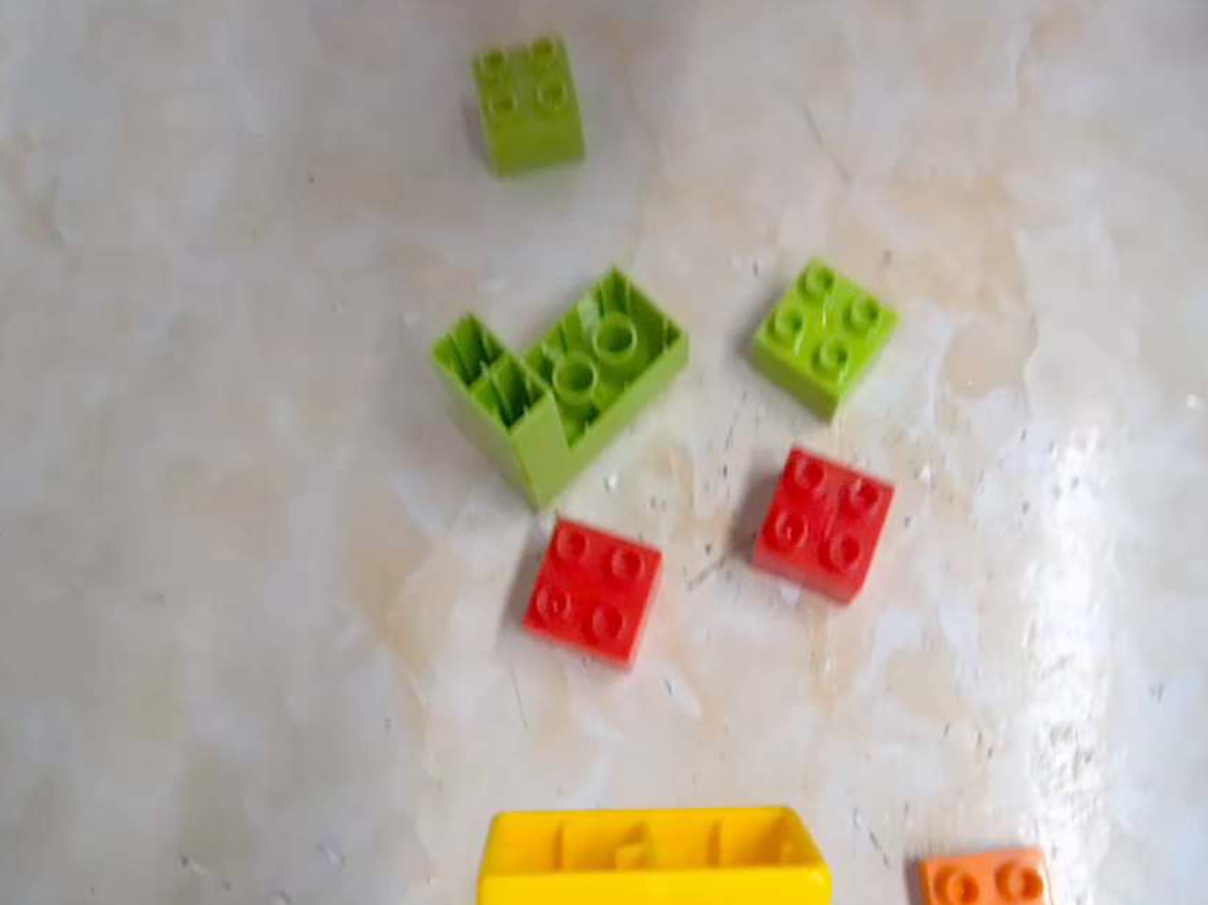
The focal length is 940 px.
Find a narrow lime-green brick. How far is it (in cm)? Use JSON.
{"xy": [825, 332], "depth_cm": 27.7}
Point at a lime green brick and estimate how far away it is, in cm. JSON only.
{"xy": [544, 408], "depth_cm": 23.4}
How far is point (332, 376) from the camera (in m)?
0.30
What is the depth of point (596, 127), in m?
0.32
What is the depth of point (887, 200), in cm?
31.0
